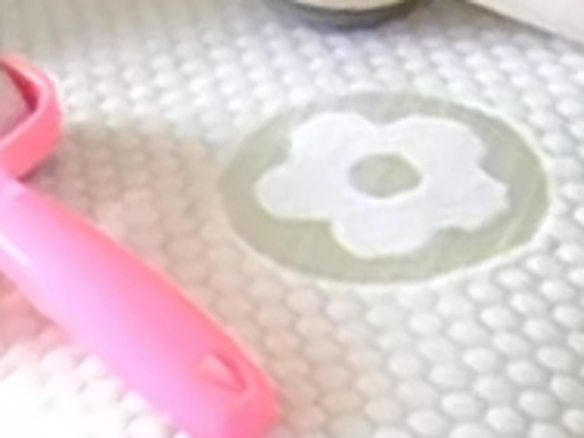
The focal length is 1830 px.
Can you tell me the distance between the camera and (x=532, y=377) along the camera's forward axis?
1.701ft

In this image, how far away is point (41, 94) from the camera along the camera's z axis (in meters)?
0.61

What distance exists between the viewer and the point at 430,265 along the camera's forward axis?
0.56 meters

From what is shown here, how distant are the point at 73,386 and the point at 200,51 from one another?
0.18 metres

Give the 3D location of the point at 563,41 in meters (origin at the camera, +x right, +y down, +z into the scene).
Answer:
(0.096, -0.063, 0.642)

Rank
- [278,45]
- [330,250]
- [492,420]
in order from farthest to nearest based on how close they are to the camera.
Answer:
[278,45] → [330,250] → [492,420]

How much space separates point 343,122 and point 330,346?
10.9cm

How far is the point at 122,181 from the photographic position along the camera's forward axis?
61.3 cm

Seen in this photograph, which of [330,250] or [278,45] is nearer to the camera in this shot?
[330,250]

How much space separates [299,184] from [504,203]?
68 mm

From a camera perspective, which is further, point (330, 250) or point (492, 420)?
point (330, 250)

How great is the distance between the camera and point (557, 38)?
25.32 inches

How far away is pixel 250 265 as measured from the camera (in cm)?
56.8

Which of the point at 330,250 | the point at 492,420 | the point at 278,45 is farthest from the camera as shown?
the point at 278,45

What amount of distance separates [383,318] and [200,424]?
0.228ft

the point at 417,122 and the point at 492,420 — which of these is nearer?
the point at 492,420

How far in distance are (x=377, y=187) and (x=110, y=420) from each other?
0.12m

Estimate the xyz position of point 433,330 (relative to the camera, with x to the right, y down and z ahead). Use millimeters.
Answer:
(41, 33, 536)

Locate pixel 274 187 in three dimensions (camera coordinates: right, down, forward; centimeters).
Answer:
(-0.5, -1.0, 59.9)

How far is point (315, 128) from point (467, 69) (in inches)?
2.45

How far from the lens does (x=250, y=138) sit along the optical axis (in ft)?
2.04

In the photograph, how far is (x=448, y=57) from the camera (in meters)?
0.65

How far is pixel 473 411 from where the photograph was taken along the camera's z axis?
508 mm
